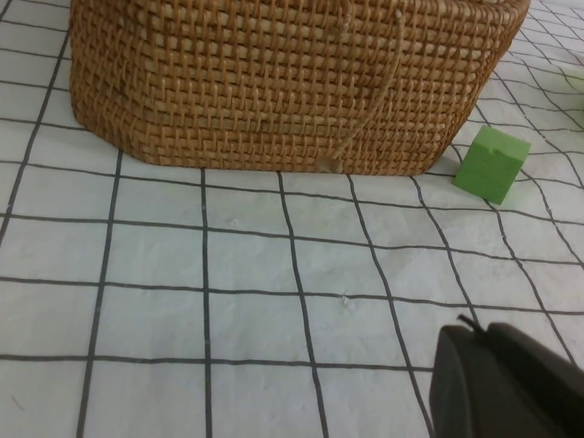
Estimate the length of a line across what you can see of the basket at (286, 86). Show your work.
Physical size ≈ 25.3 cm
Edge pixels: (70, 87), (482, 87)
Size in pixels = 482 − 70 = 412 px
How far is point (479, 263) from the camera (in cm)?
33.1
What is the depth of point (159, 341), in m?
0.24
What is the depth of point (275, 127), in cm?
32.6
